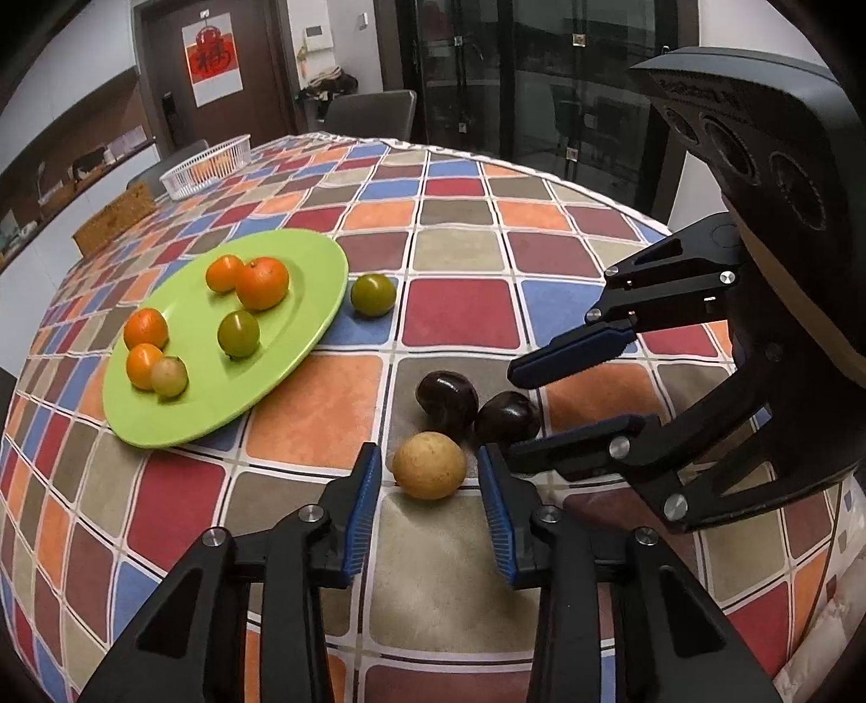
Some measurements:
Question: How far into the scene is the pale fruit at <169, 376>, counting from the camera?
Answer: 15.6 cm.

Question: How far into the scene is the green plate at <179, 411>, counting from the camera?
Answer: 15.1 cm.

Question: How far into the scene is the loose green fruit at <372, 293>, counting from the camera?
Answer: 19.4 cm.

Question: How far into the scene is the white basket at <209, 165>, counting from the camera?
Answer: 51.3 cm.

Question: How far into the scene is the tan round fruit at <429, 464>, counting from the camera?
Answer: 11.9 cm.

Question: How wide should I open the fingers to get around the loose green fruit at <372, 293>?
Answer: 2.9 cm.

